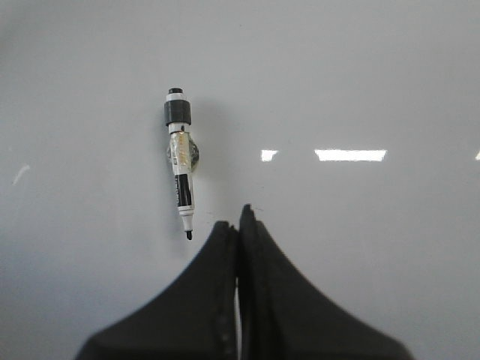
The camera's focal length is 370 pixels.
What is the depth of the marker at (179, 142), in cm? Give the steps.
True size ≈ 13.6 cm
Opposite edges: (175, 87), (186, 235)
Apparent size = sqrt((186 - 175)^2 + (235 - 87)^2) = 148 px
Distance = focal length * true size / apparent size = 370 * 13.6 / 148 = 34.0 cm
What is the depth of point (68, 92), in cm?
36.7
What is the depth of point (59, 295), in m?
0.359
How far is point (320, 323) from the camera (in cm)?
6.5
